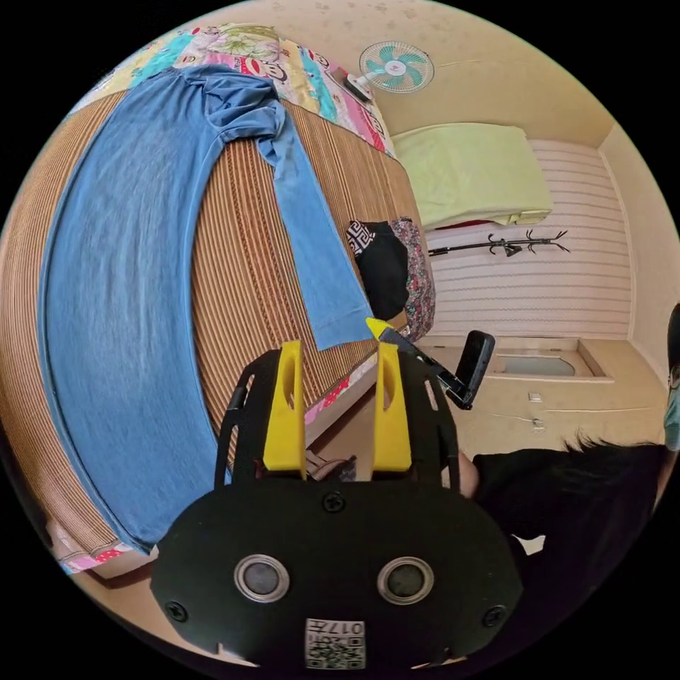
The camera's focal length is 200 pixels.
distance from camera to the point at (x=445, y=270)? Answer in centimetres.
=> The camera is 202.1 centimetres from the point at (x=445, y=270).
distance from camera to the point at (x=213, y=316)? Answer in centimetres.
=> The camera is 28.3 centimetres from the point at (x=213, y=316).
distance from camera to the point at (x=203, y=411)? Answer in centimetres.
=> The camera is 26.5 centimetres from the point at (x=203, y=411).
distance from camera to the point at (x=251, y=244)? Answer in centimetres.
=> The camera is 32.1 centimetres from the point at (x=251, y=244).
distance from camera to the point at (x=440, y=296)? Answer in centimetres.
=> The camera is 224.5 centimetres from the point at (x=440, y=296).
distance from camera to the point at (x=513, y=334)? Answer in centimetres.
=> The camera is 189.4 centimetres from the point at (x=513, y=334).
